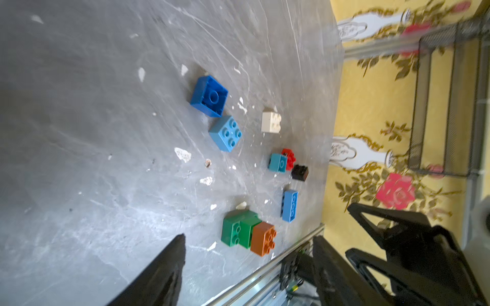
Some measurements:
What's the remaining forward stroke to the orange-brown brick, in inches? Just the number. 3.6
Operator check: the orange-brown brick left or right of TCP? right
